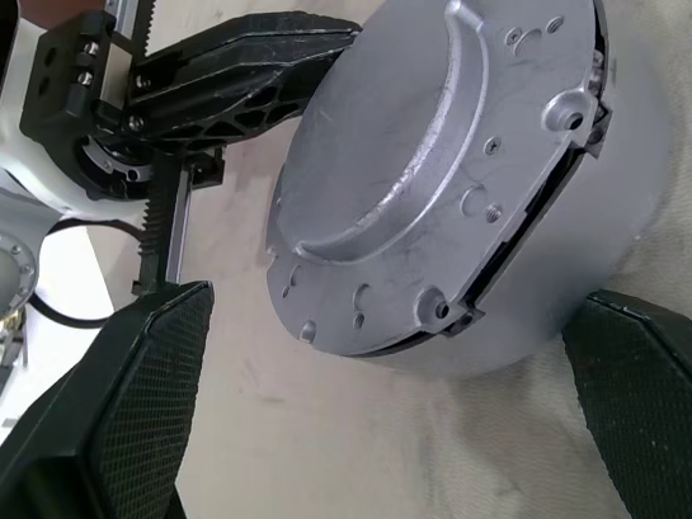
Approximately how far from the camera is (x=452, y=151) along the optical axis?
0.083 metres

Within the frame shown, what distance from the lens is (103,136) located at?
0.136 metres

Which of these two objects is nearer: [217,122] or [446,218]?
[446,218]

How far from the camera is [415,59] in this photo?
0.322ft

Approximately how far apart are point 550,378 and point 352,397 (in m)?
0.061

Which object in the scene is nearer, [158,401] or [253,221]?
[158,401]

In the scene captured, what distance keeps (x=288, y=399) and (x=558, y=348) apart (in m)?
0.095

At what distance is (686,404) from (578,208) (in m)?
0.030

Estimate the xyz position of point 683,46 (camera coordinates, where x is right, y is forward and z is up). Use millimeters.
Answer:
(67, 99, 42)

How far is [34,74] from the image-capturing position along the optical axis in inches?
5.24

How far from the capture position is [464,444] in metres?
0.117

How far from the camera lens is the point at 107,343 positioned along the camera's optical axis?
6.9 cm

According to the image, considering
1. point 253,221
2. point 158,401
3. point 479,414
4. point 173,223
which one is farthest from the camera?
point 253,221

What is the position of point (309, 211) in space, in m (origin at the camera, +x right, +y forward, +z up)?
(-0.008, 0.109, 0.010)

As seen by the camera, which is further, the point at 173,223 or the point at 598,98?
the point at 173,223

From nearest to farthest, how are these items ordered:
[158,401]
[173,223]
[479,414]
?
[158,401], [479,414], [173,223]

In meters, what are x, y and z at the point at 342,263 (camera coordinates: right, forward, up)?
(-0.001, 0.099, -0.001)

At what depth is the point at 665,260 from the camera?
0.094m

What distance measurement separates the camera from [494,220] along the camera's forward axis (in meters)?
0.073

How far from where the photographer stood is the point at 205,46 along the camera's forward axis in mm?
131

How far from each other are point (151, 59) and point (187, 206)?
45mm

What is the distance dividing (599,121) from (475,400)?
0.069 metres

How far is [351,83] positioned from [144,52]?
7.0 cm
